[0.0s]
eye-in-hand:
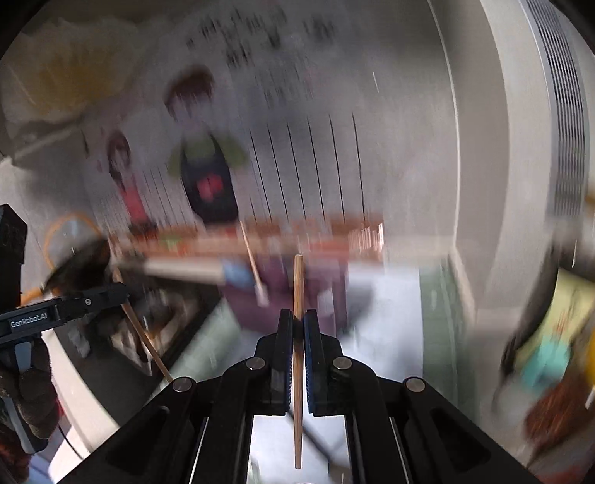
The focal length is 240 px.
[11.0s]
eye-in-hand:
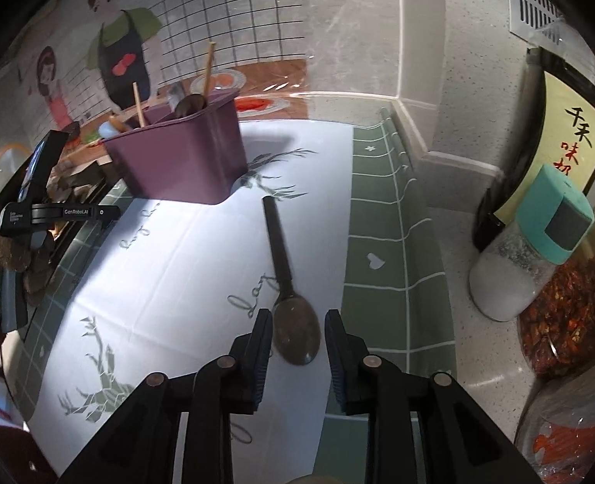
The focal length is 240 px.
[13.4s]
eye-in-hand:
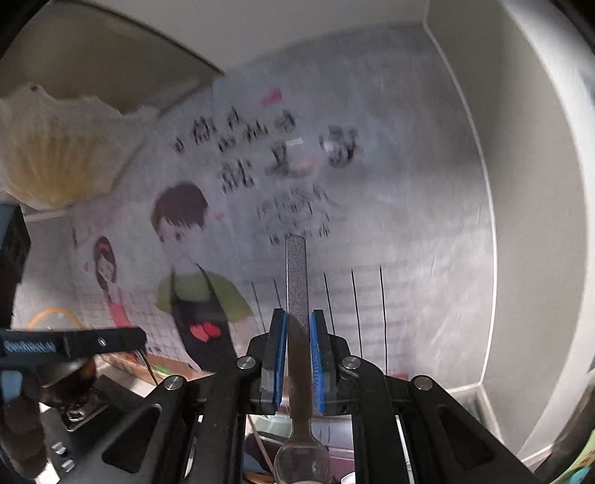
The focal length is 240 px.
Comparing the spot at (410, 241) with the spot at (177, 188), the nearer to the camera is the spot at (410, 241).
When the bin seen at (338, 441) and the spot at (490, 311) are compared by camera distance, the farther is the bin seen at (338, 441).
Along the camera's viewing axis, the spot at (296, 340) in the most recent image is 4.6 in out.
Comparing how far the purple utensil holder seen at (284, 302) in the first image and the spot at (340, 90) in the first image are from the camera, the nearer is the purple utensil holder seen at (284, 302) in the first image.
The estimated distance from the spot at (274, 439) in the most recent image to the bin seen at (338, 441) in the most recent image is 5.8 in.
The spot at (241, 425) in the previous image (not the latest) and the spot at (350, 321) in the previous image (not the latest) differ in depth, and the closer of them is the spot at (241, 425) in the previous image (not the latest).
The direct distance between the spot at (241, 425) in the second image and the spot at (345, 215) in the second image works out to 7.6 in.
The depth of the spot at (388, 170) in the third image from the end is 15.5 in.
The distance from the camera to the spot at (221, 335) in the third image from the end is 15.5 in.
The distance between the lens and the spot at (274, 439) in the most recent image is 10.0 in.
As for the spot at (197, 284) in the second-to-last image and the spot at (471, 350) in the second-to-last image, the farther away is the spot at (197, 284) in the second-to-last image.
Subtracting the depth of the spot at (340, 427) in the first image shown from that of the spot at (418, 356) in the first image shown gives 2.4 in.
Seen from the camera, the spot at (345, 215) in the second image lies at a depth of 8.7 in.
